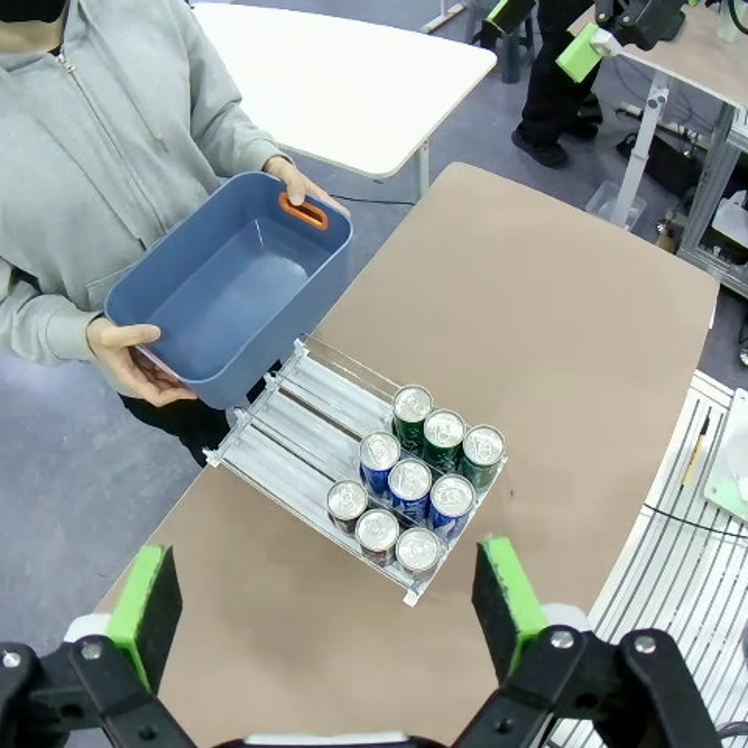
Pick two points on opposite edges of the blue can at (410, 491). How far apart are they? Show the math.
Physical size ≈ 4.6 cm
Edges: (390, 491), (429, 491)
Size in the image = 429 − 390 = 39 px
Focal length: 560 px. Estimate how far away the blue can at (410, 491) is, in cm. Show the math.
Distance from the camera = focal length × physical size ÷ size in the image = 560 × 4.6 ÷ 39 = 66.1 cm
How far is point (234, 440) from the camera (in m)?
0.857
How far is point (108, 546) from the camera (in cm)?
172.5
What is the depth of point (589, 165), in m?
2.252
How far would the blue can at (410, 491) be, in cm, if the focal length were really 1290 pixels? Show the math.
Distance from the camera = focal length × physical size ÷ size in the image = 1290 × 4.6 ÷ 39 = 152.2 cm
